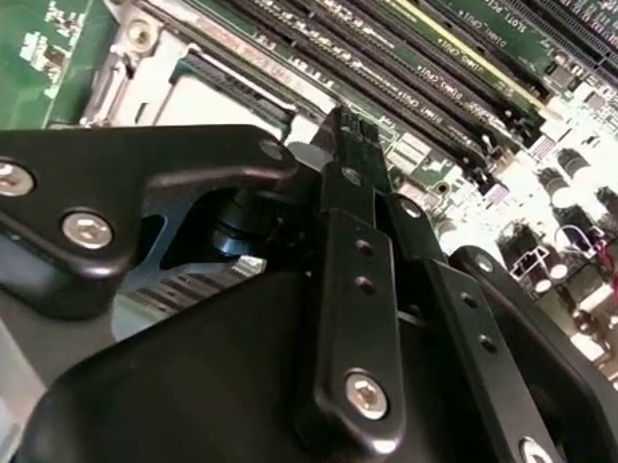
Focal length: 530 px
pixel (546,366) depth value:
105 millimetres
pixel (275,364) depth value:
75 millimetres
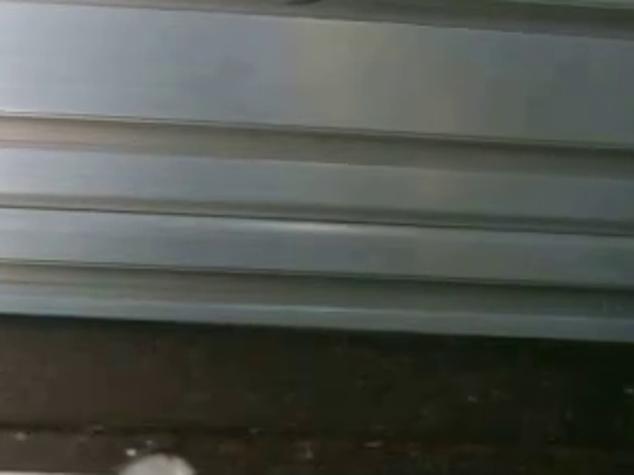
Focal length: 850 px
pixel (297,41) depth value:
255 millimetres
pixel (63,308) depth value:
250 millimetres
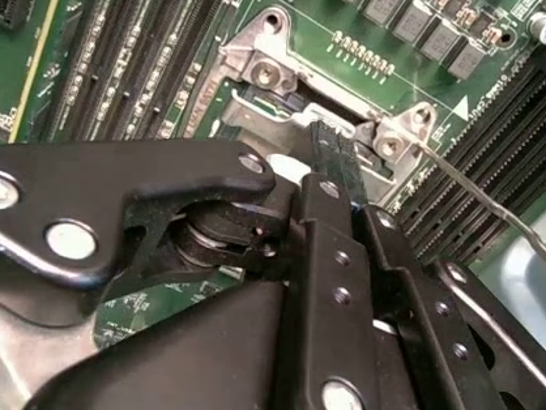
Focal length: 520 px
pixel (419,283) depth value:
104 millimetres
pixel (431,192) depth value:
185 millimetres
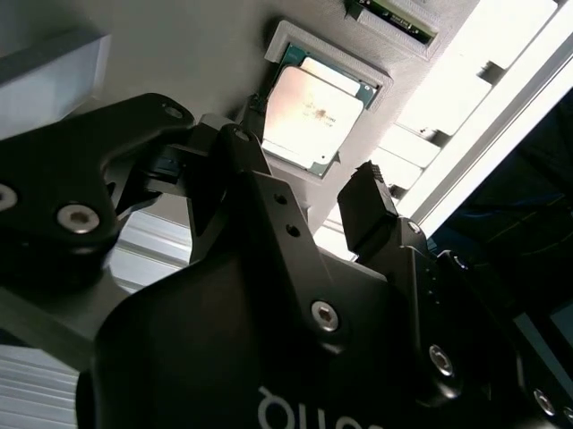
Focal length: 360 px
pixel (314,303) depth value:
70 millimetres
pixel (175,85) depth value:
175 millimetres
